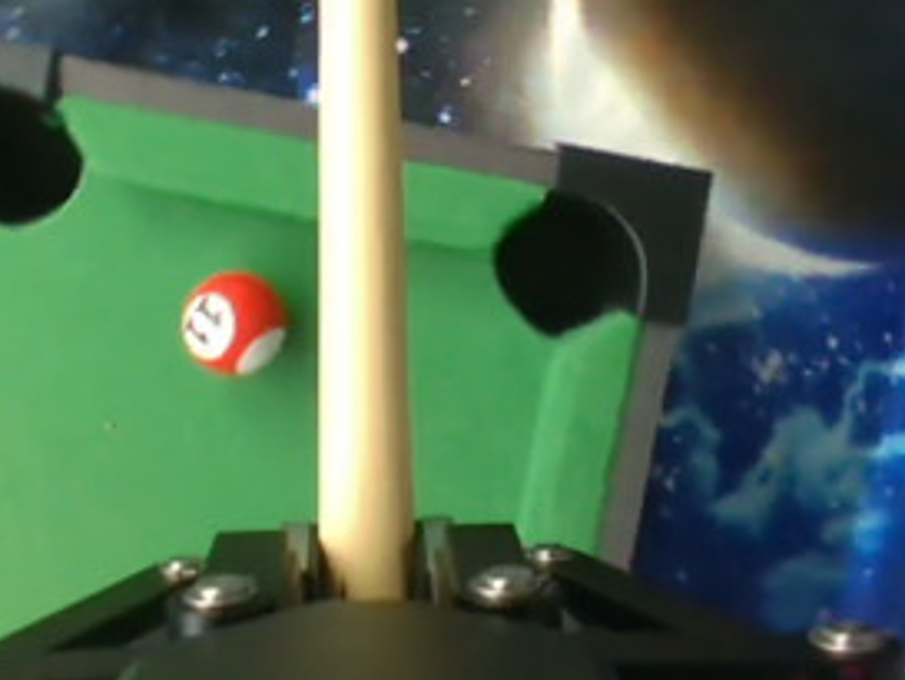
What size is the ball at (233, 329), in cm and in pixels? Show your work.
Physical size ≈ 2.3 cm
Opposite edges: (233, 273), (233, 373)
Apparent size = 373 - 273 = 100 px
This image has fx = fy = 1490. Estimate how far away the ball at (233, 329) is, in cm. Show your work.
Distance from the camera = focal length × physical size / apparent size = 1490 × 2.3 / 100 = 34.3 cm
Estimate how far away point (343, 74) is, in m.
0.188
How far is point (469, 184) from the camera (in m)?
0.358
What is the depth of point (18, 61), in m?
0.365
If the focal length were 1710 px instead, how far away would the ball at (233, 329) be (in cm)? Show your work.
Distance from the camera = focal length × physical size / apparent size = 1710 × 2.3 / 100 = 39.3 cm
